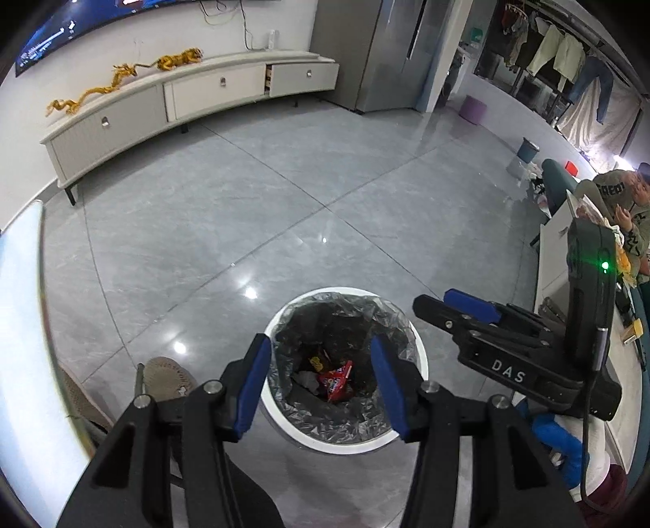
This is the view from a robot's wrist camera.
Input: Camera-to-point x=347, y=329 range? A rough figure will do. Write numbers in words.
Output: Thirty-eight centimetres
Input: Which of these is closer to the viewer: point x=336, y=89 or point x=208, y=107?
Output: Point x=208, y=107
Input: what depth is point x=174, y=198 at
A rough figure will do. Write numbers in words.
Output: Seventy-nine centimetres
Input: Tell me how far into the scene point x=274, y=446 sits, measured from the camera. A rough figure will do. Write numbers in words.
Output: Forty-four centimetres
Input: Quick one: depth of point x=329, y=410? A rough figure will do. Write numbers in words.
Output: Thirty-three centimetres
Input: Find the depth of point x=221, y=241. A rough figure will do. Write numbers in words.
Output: Seventy-one centimetres
